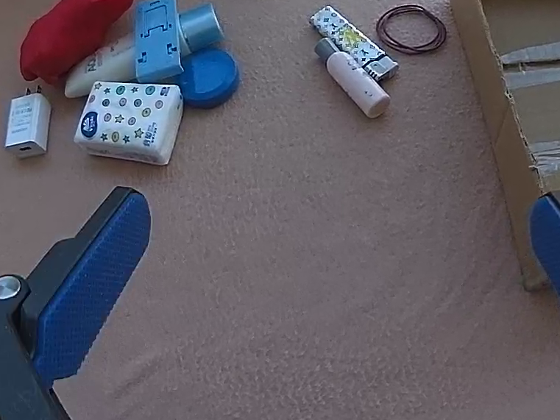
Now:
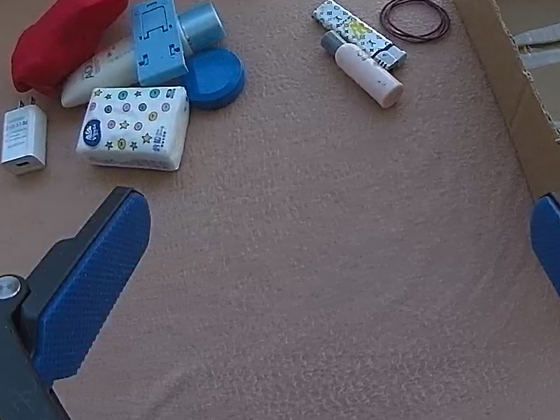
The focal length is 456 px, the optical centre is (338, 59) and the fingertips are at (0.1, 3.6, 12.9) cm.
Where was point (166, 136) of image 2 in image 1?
[157, 132]
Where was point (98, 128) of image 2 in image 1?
[95, 120]
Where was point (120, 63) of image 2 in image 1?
[121, 59]
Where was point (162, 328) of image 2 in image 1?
[140, 312]
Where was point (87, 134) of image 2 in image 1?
[84, 125]
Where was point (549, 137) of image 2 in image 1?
[524, 162]
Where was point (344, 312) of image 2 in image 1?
[310, 314]
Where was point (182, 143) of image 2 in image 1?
[174, 139]
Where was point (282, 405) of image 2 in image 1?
[243, 397]
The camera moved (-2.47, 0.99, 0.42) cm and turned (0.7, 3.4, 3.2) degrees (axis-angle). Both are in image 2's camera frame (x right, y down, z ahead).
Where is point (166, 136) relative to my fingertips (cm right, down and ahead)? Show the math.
Same point in image 1: (157, 132)
Lens distortion: noticeable, but triangulation still works here
Corrected for the turn = (157, 132) rotated by (-0.7, -3.4, -3.2) degrees = (129, 151)
Disparity in x = 129 - 166 = -37 px
Pixels from centre = 129 - 338 = -209 px
Depth = (focal length * move right - pixels from centre * move ahead) / disparity = (456 * (-2.47) - (-209) * 0.42) / (-37) = (-1126.32 - (-87.78)) / (-37) = -1038.54 / (-37) = 28.1 cm
Right of the camera ~ -11.3 cm
Down from the camera ~ 5.0 cm
From the fingertips = (right, down, depth) - fingertips = (-11.3, 5.0, 28.1) - (0.1, 3.6, 12.9) = (-11.4, 1.4, 15.2) cm
Between the fingers? no
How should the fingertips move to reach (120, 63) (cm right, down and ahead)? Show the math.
Same point in image 1: (121, 59)
Lens distortion: noticeable, but triangulation still works here
Corrected for the turn = (121, 59) rotated by (-0.7, -3.4, -3.2) degrees = (87, 78)
Disparity in x = 87 - 120 = -33 px
Pixels from centre = 87 - 338 = -251 px
Depth = (focal length * move right - pixels from centre * move ahead) / disparity = (456 * (-2.47) - (-251) * 0.42) / (-33) = (-1126.32 - (-105.42)) / (-33) = -1020.9 / (-33) = 30.9 cm
Right of the camera ~ -16.1 cm
Down from the camera ~ 0.3 cm
From the fingertips = (right, down, depth) - fingertips = (-16.1, 0.3, 30.9) - (0.1, 3.6, 12.9) = (-16.2, -3.3, 18.0) cm
Between the fingers? no
